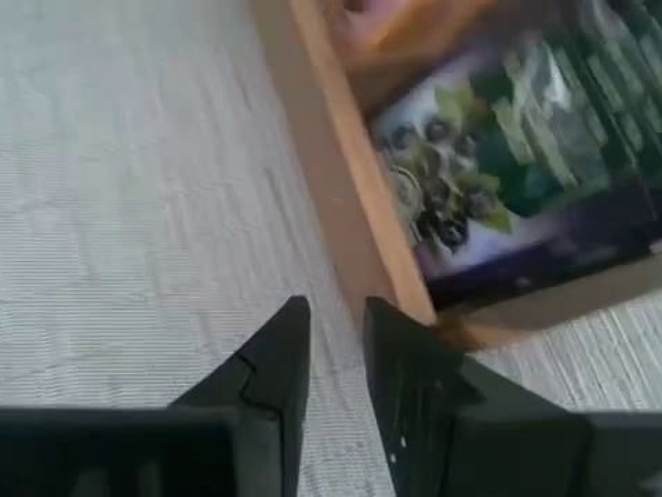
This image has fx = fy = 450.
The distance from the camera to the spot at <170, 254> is 143 millimeters.
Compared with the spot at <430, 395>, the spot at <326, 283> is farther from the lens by 78 millimeters.
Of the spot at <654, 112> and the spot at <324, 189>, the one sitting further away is the spot at <324, 189>.
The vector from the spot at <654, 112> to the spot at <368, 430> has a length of 108 millimeters.
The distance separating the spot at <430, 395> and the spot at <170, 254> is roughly 101 millimeters.
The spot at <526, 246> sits 116 millimeters from the camera.
